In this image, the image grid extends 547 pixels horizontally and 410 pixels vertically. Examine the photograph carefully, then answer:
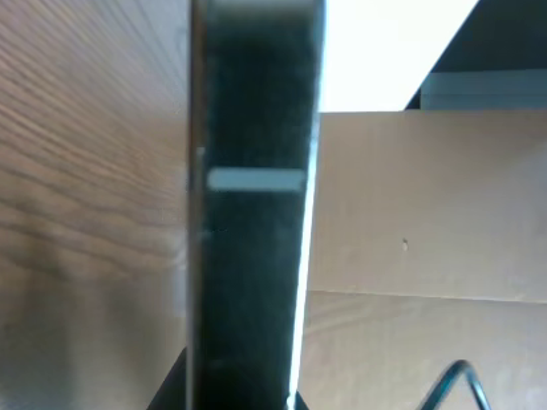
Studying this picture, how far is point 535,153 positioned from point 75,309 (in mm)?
990

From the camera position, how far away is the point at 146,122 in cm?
40.3

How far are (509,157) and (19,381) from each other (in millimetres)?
1007

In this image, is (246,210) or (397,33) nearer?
(246,210)

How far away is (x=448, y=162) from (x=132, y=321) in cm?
81.5

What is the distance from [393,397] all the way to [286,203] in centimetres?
101.5

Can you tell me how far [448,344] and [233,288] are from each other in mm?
1009

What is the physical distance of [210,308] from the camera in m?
0.053

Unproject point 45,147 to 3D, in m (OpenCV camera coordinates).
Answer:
(-0.132, -0.033, 0.238)

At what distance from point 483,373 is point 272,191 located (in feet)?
3.430

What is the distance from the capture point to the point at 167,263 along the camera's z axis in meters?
0.476

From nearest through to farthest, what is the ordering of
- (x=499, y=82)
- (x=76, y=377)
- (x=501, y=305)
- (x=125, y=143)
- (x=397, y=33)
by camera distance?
(x=76, y=377) → (x=125, y=143) → (x=397, y=33) → (x=501, y=305) → (x=499, y=82)

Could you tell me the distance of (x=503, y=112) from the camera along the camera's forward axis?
98.7 centimetres

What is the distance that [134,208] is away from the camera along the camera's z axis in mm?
377

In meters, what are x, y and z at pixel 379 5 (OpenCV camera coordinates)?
(0.143, -0.275, 0.618)

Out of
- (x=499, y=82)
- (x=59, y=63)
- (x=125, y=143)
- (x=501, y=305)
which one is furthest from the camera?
(x=499, y=82)

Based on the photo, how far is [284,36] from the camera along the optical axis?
4.7 centimetres

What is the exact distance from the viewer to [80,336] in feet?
0.925

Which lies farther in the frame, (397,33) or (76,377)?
(397,33)

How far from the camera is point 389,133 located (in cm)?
100.6

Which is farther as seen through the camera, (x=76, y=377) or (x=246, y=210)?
(x=76, y=377)

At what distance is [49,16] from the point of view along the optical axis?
23.9cm

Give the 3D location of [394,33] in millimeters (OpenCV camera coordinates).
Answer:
(186, -266, 697)
